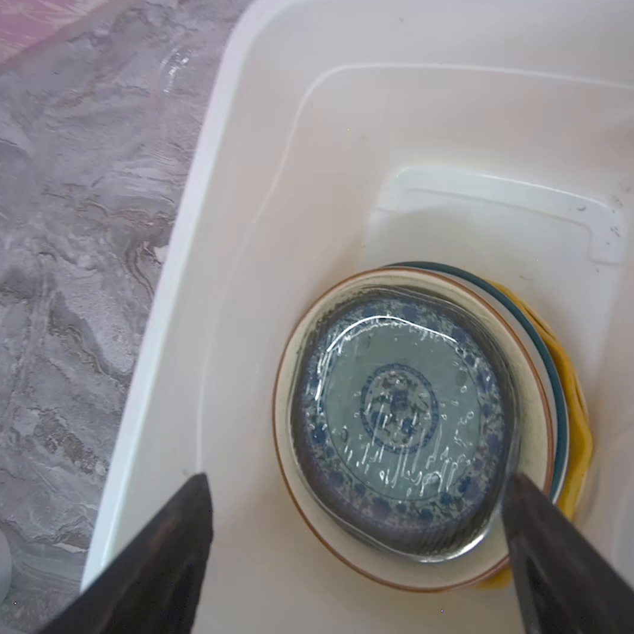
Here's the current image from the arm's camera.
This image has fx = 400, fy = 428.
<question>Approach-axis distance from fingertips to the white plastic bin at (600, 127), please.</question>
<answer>15.0 centimeters</answer>
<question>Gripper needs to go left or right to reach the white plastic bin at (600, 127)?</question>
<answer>right</answer>
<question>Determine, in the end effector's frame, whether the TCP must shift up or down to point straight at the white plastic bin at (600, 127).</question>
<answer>up</answer>
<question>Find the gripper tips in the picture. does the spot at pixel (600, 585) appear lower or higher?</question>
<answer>lower</answer>
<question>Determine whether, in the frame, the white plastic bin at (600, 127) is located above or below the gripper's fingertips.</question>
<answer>above</answer>
